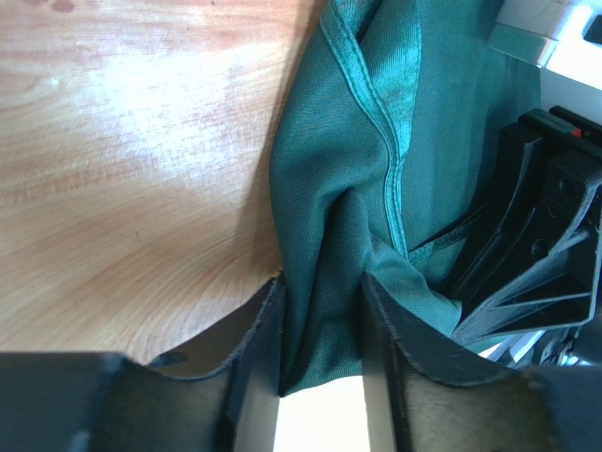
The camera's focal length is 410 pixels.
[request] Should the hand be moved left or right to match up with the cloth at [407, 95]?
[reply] right
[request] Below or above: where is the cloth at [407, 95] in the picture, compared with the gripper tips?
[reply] above
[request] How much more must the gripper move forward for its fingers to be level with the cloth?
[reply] 5 cm
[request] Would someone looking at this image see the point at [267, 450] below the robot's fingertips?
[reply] yes
